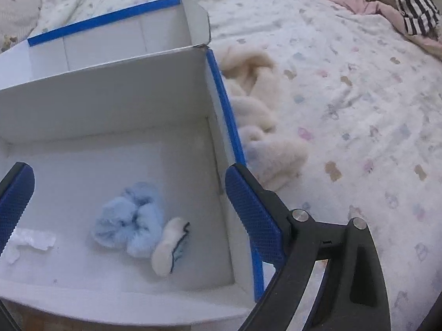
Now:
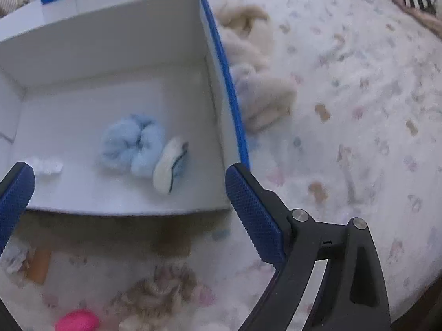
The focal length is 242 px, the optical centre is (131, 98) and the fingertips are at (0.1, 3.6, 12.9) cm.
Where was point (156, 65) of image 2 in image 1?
[155, 126]
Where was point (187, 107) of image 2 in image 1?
[188, 178]
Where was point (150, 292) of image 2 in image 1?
out of view
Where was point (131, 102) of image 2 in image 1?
[127, 171]
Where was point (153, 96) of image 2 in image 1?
[150, 165]
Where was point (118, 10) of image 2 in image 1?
[112, 71]
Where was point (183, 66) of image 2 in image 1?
[184, 127]
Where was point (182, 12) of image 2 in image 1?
[185, 70]
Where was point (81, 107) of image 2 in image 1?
[71, 172]
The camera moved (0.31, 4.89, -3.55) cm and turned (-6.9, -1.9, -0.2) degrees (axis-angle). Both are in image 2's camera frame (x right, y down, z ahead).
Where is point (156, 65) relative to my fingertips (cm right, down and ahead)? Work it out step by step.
Same point in image 1: (155, 126)
Lens distortion: small
With the camera's turn undone = (155, 126) rotated by (6.9, 1.9, 0.2) degrees = (163, 97)
Shift in y = 97 - 65 = 32 px
Pixels from centre = 97 - 98 = -1 px
Depth = (focal length * move down - pixels from centre * move ahead) / shift = (242 * 4.89 - (-1) * (-3.55)) / 32 = (1183.38 - 3.55) / 32 = 1179.83 / 32 = 36.9 cm
Right of the camera = (x - centre x) * depth / focal length = (156 - 131) * 36.9 / 242 = 3.8 cm
Down from the camera = (y - centre y) * depth / focal length = (65 - 98) * 36.9 / 242 = -5.0 cm
From the fingertips = (right, down, depth) - fingertips = (3.8, -5.0, 36.9) - (0.1, 3.6, 12.9) = (3.7, -8.6, 24.0) cm
Would the fingertips close on that exact spot? no
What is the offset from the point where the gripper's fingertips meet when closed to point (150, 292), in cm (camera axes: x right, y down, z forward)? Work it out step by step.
Same point in image 1: out of view, so can't triangulate
Depth: about 19.3 cm
Right of the camera: about 2.0 cm
Down from the camera: about 20.3 cm
From the fingertips = (right, down, depth) - fingertips = (2.0, 20.3, 19.3) - (0.1, 3.6, 12.9) = (1.9, 16.7, 6.4) cm
Would the fingertips close on that exact spot? no
